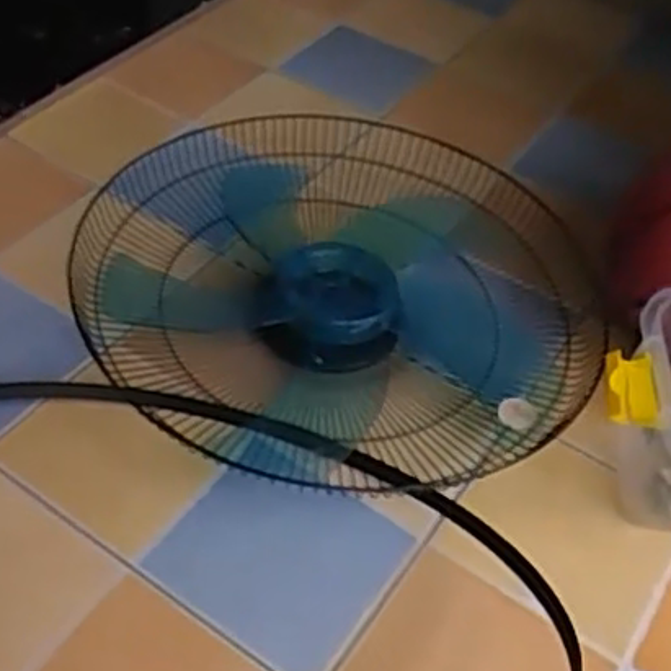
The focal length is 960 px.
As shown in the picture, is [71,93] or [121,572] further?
[71,93]

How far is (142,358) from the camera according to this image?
762mm

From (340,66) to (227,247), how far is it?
382 mm

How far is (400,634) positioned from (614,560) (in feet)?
0.558

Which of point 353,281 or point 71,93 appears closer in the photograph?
point 353,281

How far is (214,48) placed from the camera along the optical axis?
3.701ft

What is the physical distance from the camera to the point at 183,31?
44.47 inches

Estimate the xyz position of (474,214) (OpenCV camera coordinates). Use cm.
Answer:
(12.9, -11.6, 93.2)

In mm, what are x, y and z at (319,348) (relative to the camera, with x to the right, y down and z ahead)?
(-15, 10, 789)

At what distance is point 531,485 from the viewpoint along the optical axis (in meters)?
0.770

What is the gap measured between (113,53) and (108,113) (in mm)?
99

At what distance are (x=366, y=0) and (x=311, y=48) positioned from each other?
0.530 ft

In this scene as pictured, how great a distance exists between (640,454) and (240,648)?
342 millimetres

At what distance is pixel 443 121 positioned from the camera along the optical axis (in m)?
1.181

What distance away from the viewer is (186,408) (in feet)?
2.451

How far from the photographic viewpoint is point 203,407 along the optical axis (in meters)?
0.748

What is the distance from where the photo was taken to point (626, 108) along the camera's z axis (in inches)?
43.29

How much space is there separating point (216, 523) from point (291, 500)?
0.191 ft

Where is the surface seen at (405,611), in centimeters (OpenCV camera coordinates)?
(4.6, 18.9, 67.3)

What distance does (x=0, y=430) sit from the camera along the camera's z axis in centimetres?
71.2

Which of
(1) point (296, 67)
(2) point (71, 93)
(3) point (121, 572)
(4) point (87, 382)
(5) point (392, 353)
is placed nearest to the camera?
(3) point (121, 572)

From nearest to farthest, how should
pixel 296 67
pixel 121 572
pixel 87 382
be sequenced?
pixel 121 572, pixel 87 382, pixel 296 67

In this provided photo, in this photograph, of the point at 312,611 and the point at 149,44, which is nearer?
the point at 312,611
